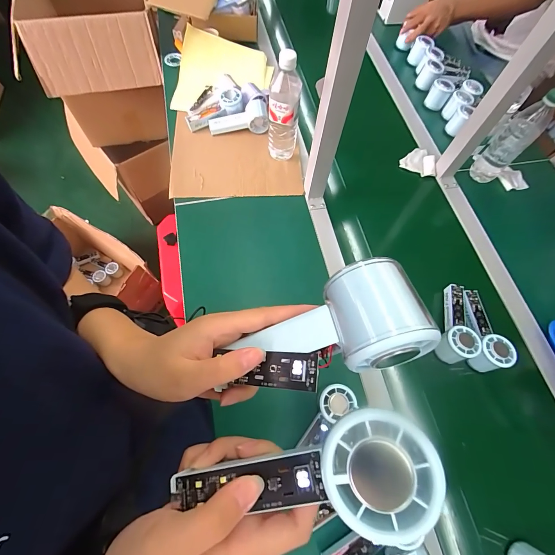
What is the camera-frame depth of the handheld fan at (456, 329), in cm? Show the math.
Opposite edges: (448, 285), (473, 357)
Physical size parallel to the image plane ≈ 14.2 cm
Size in pixels = √((473 − 448)² + (357 − 285)²) = 76 px
Focal length ≈ 290 px
Depth = focal length × physical size / size in pixels = 290 × 14.2 / 76 = 54.2 cm
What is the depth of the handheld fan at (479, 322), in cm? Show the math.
Opposite edges: (477, 291), (482, 373)
Physical size parallel to the image plane ≈ 15.0 cm
Size in pixels = √((482 − 477)² + (373 − 291)²) = 82 px
Depth = focal length × physical size / size in pixels = 290 × 15.0 / 82 = 53.0 cm
